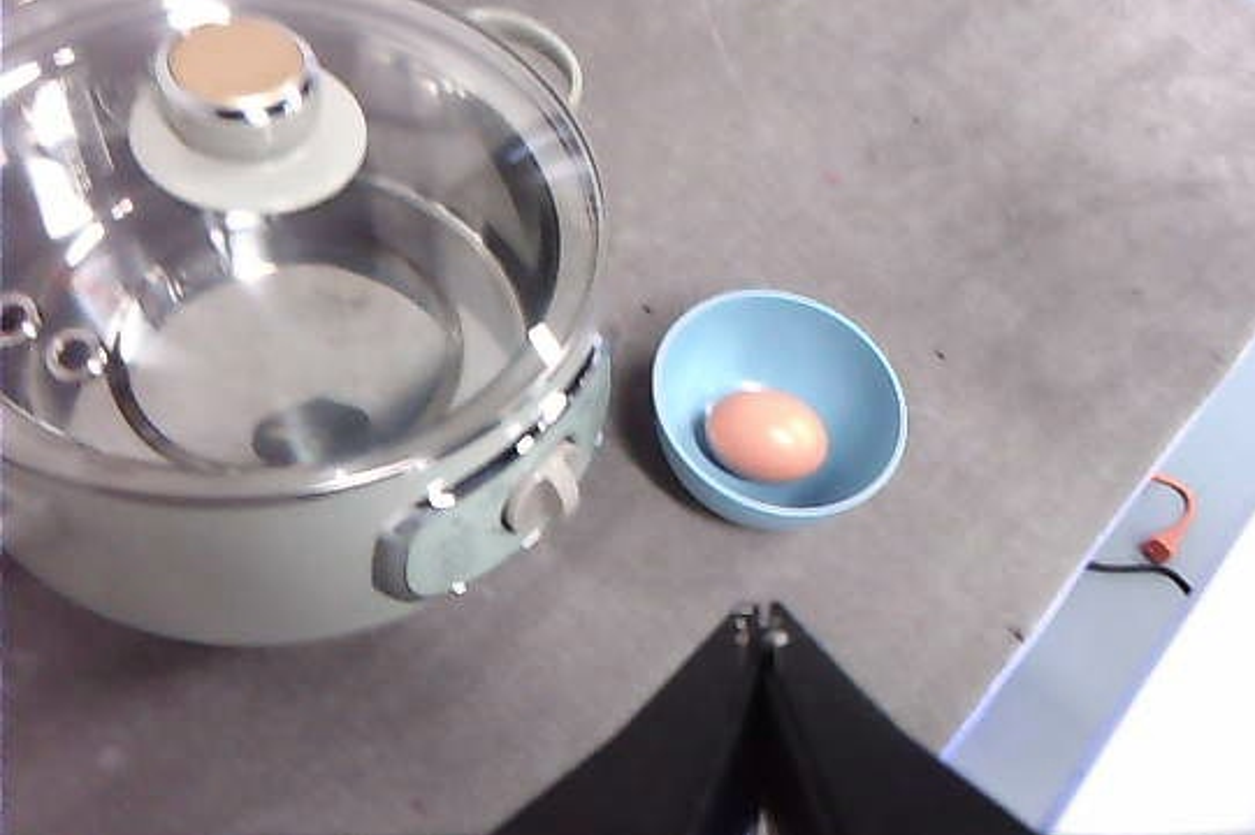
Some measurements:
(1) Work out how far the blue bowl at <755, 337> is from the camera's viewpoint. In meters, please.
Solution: around 0.524m
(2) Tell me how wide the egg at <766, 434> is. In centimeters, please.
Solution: around 5.9cm
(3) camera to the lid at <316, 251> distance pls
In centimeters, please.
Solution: around 47.1cm
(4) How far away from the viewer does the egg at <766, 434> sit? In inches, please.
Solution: around 19.8in
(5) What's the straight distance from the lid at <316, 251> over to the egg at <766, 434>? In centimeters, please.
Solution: around 21.9cm
